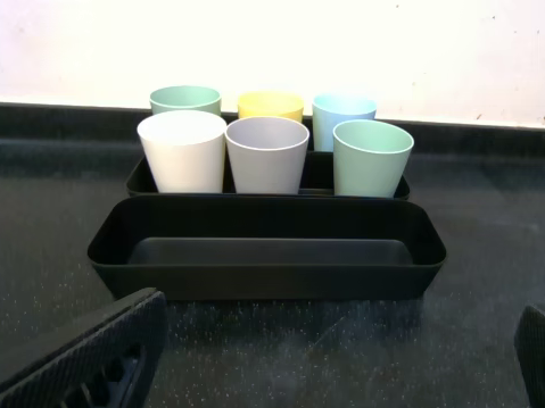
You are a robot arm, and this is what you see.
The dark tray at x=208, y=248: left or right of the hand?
Left.
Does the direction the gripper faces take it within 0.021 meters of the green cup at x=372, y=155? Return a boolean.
False
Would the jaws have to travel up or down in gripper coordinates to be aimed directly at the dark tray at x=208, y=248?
Down.
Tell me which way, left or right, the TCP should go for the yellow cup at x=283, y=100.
Left.
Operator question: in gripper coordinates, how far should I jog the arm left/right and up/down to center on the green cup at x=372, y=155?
Right by 0.028 meters; down by 0.030 meters.
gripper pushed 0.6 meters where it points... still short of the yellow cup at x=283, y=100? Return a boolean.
False
